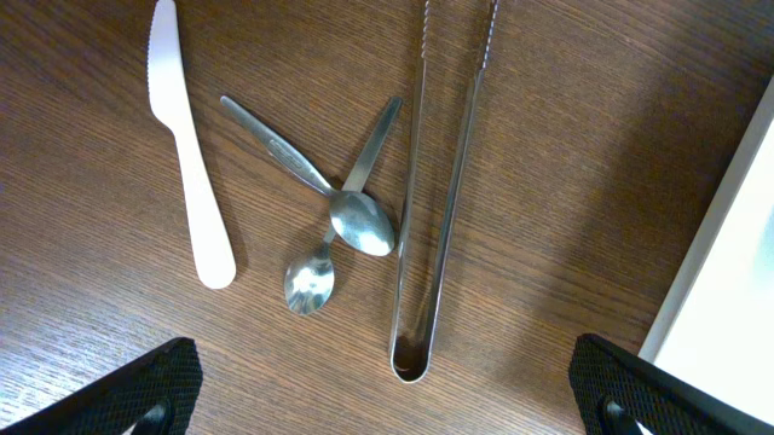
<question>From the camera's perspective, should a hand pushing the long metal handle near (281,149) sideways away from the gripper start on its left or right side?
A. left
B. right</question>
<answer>B</answer>
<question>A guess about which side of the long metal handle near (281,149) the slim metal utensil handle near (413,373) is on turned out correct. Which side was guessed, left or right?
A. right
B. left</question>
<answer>A</answer>
